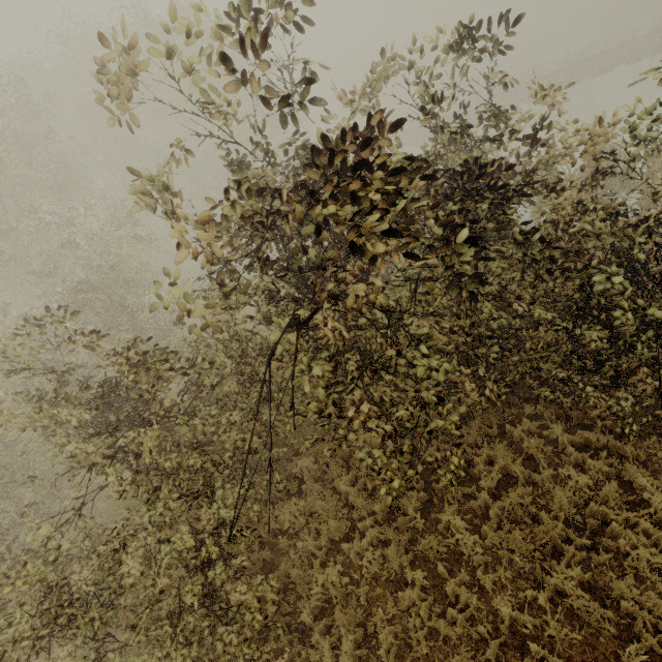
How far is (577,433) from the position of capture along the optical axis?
6188 millimetres

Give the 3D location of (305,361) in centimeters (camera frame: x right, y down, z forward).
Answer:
(-27, 33, 359)

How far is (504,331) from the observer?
19.5 feet

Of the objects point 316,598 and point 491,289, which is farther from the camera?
point 316,598

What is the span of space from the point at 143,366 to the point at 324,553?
193 inches

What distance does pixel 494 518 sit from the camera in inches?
224

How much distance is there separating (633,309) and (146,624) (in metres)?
7.69

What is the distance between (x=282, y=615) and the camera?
5949 mm

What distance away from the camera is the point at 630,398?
16.7 feet

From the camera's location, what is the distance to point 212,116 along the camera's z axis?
381 centimetres

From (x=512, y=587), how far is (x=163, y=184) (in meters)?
7.10

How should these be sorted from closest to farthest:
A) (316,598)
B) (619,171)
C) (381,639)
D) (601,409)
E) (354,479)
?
(381,639), (601,409), (316,598), (354,479), (619,171)

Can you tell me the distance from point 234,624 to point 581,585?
5.10 metres

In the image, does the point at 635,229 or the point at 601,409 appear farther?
the point at 601,409

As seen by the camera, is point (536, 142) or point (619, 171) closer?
point (536, 142)

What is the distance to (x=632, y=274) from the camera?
454 centimetres

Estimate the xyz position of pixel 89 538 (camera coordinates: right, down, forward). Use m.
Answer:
(-4.67, 4.01, 6.41)

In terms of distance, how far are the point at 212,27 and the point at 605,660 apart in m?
8.52

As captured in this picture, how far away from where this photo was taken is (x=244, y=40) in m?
2.22

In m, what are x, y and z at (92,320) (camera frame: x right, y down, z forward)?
(-7.75, -0.35, 10.76)

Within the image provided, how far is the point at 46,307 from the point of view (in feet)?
16.7

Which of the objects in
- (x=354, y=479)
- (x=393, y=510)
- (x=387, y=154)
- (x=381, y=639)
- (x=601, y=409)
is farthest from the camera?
(x=354, y=479)
